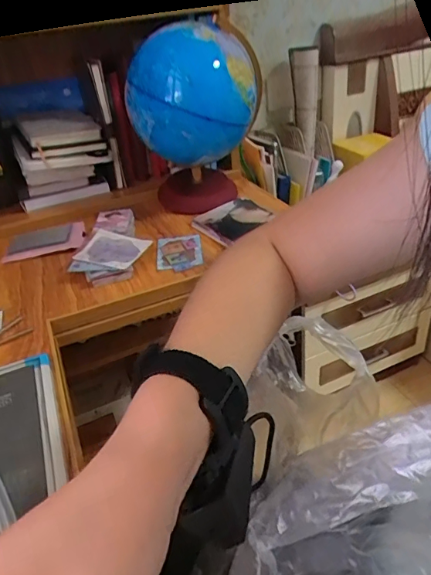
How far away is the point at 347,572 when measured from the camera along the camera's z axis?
0.240 metres

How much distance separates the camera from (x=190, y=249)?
0.709 meters

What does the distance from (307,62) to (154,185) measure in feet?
1.972

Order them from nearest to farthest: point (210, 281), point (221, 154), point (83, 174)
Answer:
point (210, 281), point (221, 154), point (83, 174)

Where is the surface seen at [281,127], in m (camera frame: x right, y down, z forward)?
(0.183, -0.442, 1.231)

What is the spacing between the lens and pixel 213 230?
2.444ft

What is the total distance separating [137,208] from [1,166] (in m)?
0.266

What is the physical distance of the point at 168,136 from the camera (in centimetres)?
71.9

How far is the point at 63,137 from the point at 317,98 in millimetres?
735

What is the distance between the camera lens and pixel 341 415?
466mm

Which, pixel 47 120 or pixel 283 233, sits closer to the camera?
pixel 283 233

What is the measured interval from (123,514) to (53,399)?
1.050 feet

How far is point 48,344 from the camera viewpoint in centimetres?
52.9

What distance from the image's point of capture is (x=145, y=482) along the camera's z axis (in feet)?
0.562

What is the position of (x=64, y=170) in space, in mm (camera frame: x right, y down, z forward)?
(-282, -218, 828)

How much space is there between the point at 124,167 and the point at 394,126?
0.829 meters

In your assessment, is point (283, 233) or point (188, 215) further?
point (188, 215)

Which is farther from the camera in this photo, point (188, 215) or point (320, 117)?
point (320, 117)

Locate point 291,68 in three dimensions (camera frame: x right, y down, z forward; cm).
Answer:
(20.1, -57.9, 117.3)

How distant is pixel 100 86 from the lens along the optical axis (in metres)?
0.887

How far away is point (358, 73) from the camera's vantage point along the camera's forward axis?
125.9cm

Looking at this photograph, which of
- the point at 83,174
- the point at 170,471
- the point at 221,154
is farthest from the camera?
the point at 83,174

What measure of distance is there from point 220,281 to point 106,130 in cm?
68.4
